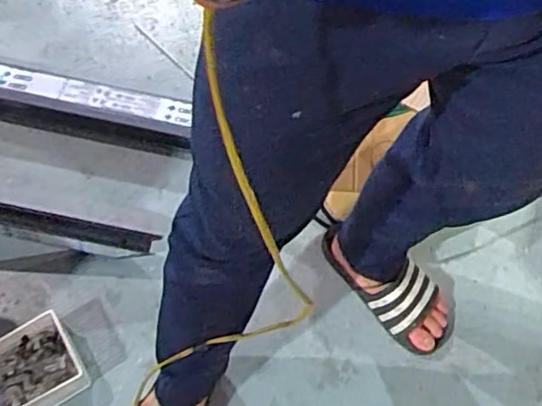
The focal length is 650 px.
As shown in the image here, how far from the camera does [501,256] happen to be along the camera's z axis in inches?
45.40

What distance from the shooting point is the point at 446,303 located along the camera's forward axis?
1.12 meters

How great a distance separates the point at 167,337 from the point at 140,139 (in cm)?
46.7

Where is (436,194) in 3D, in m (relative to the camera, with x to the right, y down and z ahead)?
(0.195, -0.010, 0.755)

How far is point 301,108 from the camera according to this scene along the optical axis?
51.7cm

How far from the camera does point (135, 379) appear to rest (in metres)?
1.12

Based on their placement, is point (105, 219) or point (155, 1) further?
point (155, 1)

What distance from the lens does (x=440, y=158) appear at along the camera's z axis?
2.282 feet

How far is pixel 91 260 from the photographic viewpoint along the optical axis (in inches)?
49.37

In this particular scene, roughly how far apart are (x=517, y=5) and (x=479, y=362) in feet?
2.57

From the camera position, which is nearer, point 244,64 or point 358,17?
point 358,17

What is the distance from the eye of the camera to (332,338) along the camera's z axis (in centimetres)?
109.8

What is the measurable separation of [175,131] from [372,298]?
0.49 meters

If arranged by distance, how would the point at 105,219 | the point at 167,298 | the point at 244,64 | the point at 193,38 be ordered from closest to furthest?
the point at 244,64
the point at 167,298
the point at 105,219
the point at 193,38

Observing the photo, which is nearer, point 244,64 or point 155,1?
point 244,64

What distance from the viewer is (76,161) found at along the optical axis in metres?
1.28

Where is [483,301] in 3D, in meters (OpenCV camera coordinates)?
(0.368, 0.168, 1.118)

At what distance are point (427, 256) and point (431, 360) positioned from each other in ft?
0.60

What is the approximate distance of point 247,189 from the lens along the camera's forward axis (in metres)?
0.47

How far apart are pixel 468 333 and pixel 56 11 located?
1148mm

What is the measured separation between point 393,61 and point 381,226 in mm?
467

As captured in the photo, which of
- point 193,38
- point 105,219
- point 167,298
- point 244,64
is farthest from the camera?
point 193,38

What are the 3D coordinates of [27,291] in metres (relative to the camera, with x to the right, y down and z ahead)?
(-0.428, 0.153, 1.223)
